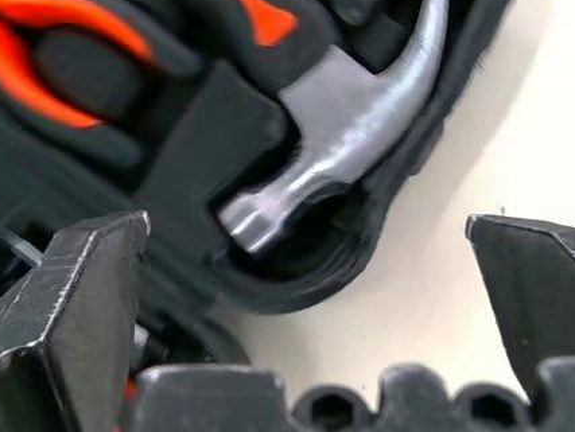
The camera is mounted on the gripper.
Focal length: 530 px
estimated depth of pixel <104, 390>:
7.4 cm.
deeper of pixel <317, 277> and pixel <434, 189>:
Pixel <434, 189>.
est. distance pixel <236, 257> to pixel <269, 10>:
7.9 cm.
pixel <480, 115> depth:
17.6 cm.
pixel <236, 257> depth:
16.0 cm.
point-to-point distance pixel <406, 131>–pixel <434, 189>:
2.8 cm.
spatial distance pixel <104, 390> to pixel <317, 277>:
8.5 cm.
